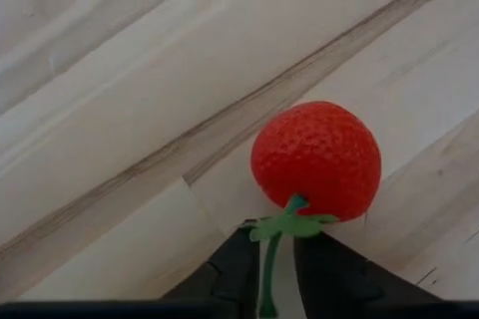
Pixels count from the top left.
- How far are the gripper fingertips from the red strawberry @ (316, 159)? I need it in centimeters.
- 3.3 cm.
